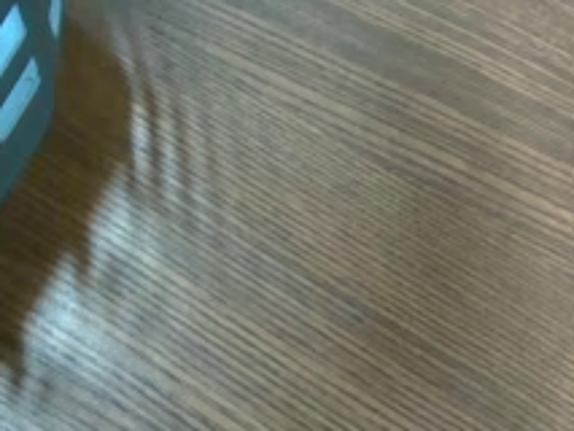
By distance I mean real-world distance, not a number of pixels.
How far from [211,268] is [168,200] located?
2.5 cm

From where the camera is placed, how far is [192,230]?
0.264m

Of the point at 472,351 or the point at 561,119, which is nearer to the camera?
the point at 472,351

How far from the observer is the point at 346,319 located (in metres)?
0.254

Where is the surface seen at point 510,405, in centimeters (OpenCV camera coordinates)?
(6.4, 5.5, 24.6)

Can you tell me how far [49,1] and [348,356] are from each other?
4.86 inches

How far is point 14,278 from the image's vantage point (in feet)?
0.849

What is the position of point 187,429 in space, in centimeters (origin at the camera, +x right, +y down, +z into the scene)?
(-2.8, 6.1, 24.4)

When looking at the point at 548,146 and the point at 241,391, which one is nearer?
the point at 241,391

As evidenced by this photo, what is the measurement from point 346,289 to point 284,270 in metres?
0.019

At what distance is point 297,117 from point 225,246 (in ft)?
0.155

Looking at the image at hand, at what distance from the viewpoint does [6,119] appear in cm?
22.1

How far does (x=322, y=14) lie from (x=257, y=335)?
10.7cm

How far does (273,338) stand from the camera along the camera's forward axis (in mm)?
252

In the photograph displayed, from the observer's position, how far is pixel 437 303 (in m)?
0.256

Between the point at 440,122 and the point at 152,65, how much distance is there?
0.092 m

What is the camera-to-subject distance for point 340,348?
0.251 m

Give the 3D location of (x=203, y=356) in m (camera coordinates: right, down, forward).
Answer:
(-0.024, 0.041, 0.251)

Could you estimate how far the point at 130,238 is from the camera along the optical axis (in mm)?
263

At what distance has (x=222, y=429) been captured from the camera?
0.800ft
